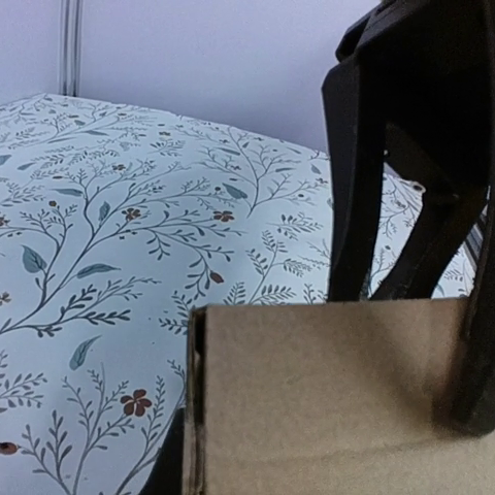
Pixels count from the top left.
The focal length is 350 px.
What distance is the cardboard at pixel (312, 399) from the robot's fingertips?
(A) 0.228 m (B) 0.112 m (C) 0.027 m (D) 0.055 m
D

